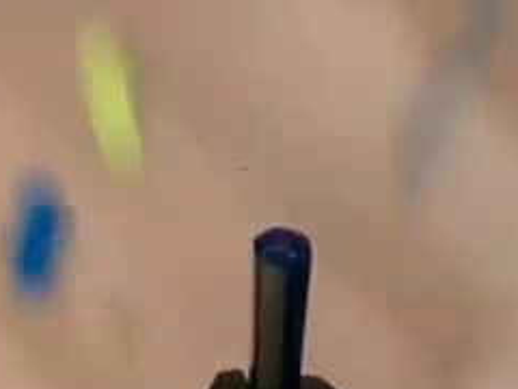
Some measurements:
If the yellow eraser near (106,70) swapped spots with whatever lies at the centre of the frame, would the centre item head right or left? left
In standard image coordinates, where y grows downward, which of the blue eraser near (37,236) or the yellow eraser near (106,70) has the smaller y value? the yellow eraser
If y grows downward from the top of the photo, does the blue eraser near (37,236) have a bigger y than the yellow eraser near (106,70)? yes
